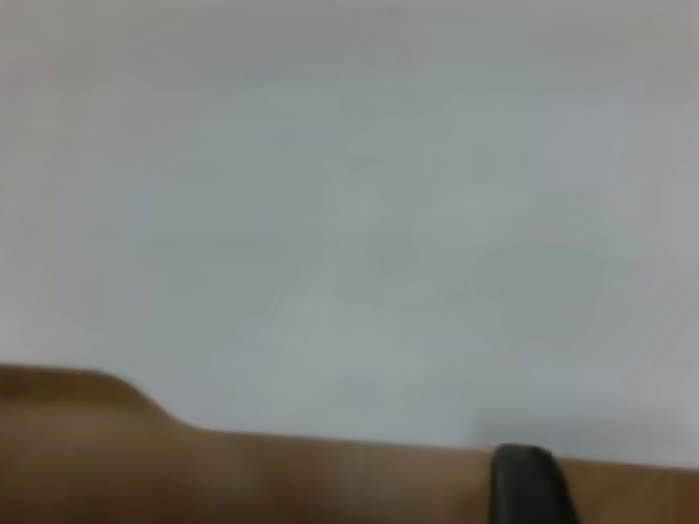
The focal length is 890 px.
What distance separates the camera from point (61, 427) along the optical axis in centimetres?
45.9

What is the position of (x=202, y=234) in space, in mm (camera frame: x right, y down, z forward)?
(-75, -14, 455)

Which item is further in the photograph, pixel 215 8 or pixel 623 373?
pixel 215 8

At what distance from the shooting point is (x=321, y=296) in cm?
44.6

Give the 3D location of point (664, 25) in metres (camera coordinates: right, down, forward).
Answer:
(0.157, -0.118, 0.453)

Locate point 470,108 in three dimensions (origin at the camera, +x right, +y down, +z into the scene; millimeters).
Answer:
(61, -78, 455)

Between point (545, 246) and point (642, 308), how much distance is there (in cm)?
5.4

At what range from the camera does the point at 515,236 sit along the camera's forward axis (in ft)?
1.454

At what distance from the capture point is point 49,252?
0.460 metres

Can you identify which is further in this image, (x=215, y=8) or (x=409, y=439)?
(x=215, y=8)

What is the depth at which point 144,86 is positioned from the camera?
1.541 ft

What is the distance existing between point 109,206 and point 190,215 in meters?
0.043

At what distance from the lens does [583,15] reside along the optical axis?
457mm

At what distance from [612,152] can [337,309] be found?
156mm

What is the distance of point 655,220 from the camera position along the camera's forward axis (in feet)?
1.441

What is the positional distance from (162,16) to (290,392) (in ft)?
0.687

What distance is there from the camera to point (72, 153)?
0.467 m

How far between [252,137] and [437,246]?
0.364ft

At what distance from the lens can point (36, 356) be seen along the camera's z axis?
450mm

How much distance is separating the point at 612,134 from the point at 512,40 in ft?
0.227

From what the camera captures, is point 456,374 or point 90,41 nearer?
point 456,374
